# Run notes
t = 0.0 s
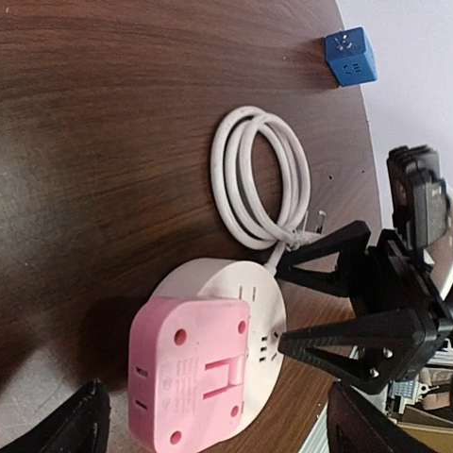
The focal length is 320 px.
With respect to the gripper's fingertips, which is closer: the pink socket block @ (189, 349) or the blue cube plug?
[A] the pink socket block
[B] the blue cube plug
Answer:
A
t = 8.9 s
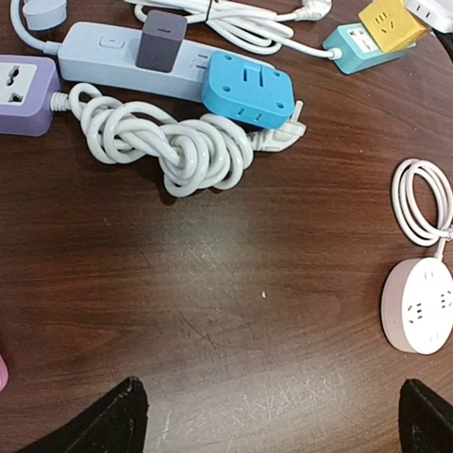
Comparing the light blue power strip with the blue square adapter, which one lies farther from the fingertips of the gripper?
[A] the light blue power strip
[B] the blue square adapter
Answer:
A
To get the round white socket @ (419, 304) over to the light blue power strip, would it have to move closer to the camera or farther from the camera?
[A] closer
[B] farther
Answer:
A
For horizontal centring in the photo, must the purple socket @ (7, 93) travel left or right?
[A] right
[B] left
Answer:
A
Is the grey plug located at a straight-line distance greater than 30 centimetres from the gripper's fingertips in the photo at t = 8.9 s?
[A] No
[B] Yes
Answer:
A
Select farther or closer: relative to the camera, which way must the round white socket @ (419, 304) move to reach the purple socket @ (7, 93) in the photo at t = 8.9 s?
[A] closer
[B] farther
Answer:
A
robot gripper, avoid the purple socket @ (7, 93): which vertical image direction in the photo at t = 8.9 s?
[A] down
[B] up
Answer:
A
